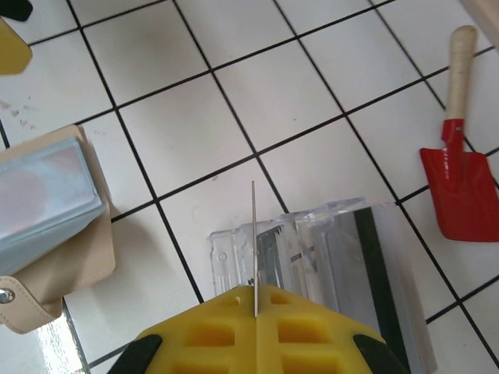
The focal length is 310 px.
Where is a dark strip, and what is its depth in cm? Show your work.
Pixel: (388, 322)
Edge pixels: (372, 293), (390, 288)
Apparent size = sqrt((390 - 372)^2 + (293 - 288)^2) = 19 px
Physical size: about 1.0 cm
Depth = focal length * physical size / apparent size = 310 * 1.0 / 19 = 16.3 cm
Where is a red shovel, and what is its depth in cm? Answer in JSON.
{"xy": [460, 177], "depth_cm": 28.5}
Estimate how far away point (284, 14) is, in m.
0.331
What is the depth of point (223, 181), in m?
0.280
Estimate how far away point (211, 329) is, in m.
0.071
